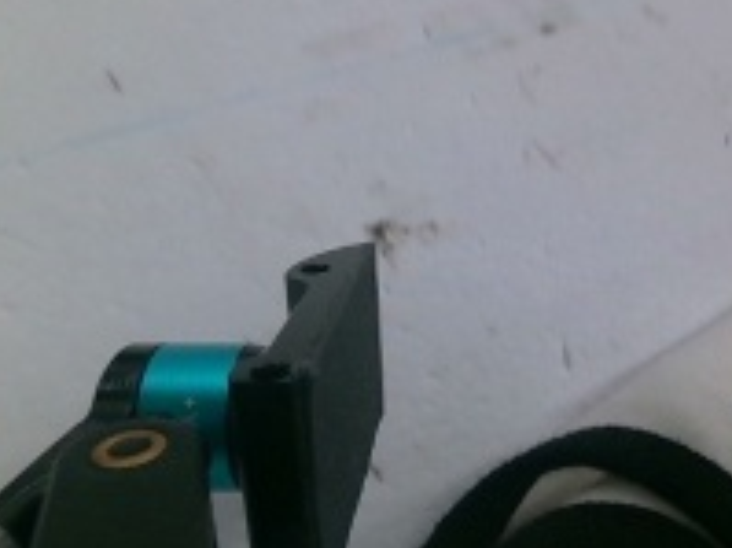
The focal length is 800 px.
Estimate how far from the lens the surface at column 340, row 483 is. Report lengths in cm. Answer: 8.2 cm.
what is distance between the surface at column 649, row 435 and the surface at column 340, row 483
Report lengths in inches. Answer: 1.8 in.
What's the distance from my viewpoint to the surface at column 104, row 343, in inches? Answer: 4.9 in.
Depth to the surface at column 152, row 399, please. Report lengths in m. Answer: 0.080 m.
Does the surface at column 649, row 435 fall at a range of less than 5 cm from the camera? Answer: No.
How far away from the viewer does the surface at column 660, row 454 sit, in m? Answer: 0.099 m.
